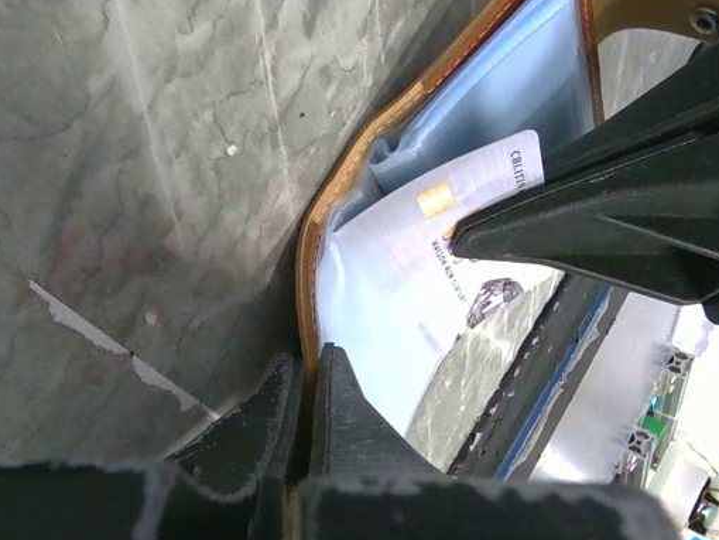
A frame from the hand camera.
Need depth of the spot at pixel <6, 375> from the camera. around 9.8 centimetres
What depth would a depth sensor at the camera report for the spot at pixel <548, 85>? around 17.1 centimetres
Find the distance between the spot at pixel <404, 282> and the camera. around 17.2 centimetres
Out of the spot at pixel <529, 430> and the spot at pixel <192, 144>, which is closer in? the spot at pixel <192, 144>
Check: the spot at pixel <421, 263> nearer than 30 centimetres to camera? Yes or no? yes
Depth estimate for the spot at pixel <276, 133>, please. around 12.8 centimetres
